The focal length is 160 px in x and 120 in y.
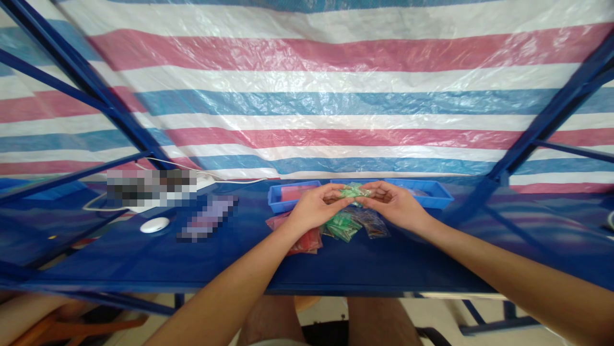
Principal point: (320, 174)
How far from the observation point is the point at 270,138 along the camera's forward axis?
51.0 cm

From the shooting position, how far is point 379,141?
0.530 metres

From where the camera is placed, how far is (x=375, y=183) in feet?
1.073

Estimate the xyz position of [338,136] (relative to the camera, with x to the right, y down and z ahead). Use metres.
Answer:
(0.060, -0.169, 0.518)

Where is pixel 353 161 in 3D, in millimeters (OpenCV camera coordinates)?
(123, -68, 581)

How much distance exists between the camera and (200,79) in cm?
38.8

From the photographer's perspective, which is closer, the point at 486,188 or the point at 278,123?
the point at 278,123

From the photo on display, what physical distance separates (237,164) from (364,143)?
0.484 metres

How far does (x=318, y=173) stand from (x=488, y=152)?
1.842 feet

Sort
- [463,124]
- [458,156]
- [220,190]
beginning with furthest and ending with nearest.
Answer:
1. [220,190]
2. [458,156]
3. [463,124]

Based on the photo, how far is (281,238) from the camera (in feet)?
0.836

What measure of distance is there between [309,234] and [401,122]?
0.508 metres

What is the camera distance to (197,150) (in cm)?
56.1

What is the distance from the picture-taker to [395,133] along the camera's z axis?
1.702 ft

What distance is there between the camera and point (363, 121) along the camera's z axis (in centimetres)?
49.0

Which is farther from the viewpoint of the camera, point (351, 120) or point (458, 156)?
point (458, 156)

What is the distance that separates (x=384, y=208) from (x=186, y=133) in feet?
2.187

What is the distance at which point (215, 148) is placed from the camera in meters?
0.556

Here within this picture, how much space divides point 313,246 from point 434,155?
0.561 metres

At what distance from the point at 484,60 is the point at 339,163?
487 mm

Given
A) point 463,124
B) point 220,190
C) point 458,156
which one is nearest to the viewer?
point 463,124

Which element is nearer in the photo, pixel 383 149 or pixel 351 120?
pixel 351 120

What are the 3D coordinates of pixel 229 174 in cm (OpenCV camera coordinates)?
(-36.8, -0.6, 63.7)
